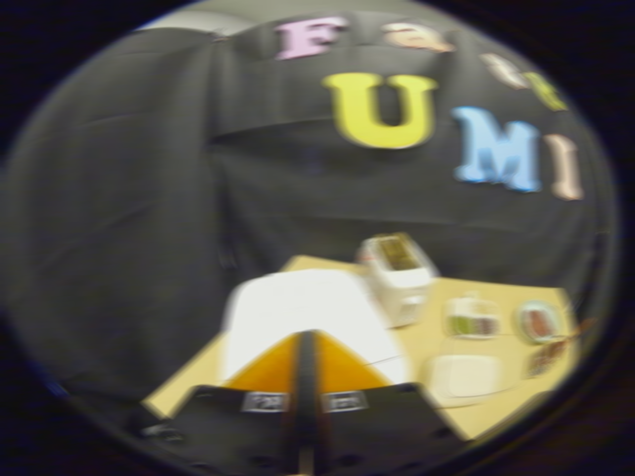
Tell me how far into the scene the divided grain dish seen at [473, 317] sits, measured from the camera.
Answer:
45.4 centimeters.
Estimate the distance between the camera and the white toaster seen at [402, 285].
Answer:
44.3 centimeters.
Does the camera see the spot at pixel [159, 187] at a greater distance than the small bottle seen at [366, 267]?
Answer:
Yes.
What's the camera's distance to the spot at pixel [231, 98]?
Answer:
68.9 centimeters.
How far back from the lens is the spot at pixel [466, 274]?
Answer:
72.4 centimeters.
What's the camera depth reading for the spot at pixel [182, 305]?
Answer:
74.3 centimeters.
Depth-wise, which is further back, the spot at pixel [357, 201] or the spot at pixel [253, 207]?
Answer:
The spot at pixel [253, 207].
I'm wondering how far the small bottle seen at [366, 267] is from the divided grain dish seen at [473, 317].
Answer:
39.5 centimeters.
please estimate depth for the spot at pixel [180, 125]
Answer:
61.4 centimeters.
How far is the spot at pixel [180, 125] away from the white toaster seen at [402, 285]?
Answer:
100.7 centimeters.
